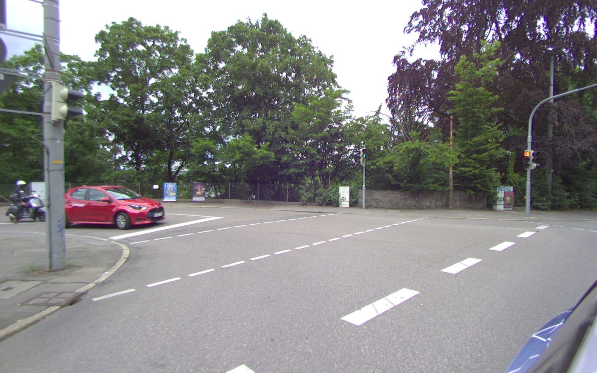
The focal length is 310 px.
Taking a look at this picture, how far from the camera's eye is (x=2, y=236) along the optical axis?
357 inches

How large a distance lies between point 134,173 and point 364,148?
15.7 meters

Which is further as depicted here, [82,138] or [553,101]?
[82,138]

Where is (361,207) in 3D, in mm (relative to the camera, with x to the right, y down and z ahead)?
(3754, 1340, 17309)

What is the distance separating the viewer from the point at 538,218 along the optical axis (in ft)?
47.1

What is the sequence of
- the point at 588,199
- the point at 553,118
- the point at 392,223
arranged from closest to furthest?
the point at 392,223
the point at 553,118
the point at 588,199

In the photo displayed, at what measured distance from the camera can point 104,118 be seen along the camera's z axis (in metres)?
20.7

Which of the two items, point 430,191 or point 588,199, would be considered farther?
point 588,199

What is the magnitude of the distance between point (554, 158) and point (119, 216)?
25616 mm

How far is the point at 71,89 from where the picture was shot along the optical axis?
526 cm

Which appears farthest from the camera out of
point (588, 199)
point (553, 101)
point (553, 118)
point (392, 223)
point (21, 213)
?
point (588, 199)

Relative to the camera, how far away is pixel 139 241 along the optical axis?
855 cm

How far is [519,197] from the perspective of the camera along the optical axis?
18878mm

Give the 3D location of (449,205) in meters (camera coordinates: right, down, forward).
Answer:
(8.90, 1.26, 17.74)

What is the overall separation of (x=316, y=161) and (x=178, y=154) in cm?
1293

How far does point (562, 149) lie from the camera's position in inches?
683

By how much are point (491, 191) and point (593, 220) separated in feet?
14.5

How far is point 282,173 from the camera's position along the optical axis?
1895 cm

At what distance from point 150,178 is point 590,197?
30.3 meters

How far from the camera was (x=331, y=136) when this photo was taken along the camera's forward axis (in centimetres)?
1874

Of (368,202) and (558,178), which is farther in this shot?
(558,178)

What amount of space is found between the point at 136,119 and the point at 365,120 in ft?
49.3

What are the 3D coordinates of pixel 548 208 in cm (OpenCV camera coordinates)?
(1564, 152, 1902)
